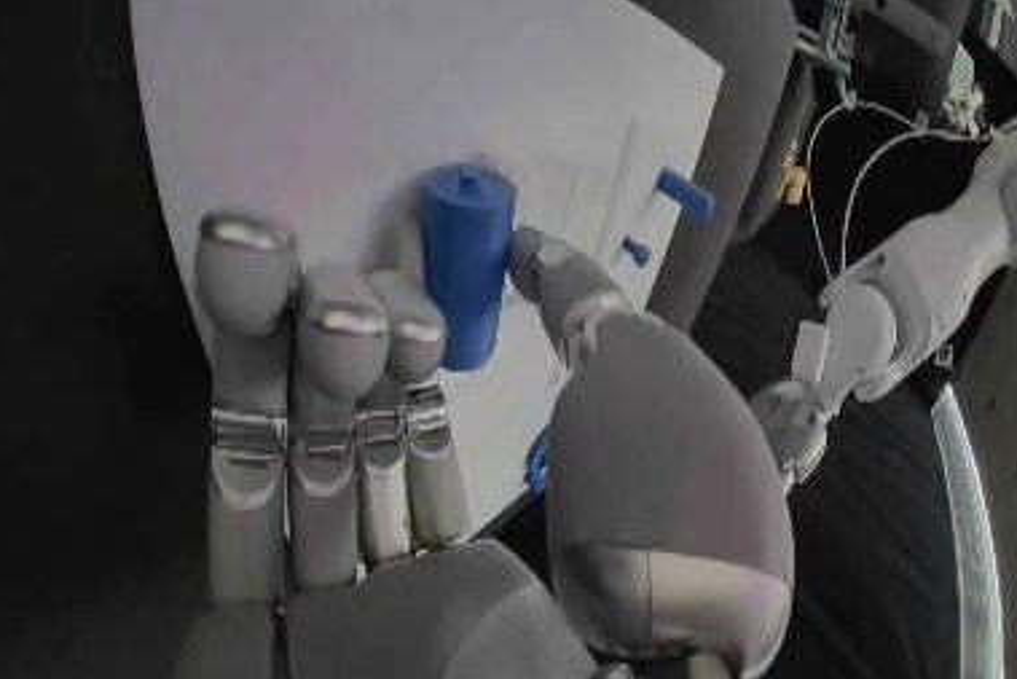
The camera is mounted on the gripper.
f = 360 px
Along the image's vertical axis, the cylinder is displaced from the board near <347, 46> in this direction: down.
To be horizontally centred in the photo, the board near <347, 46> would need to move right.
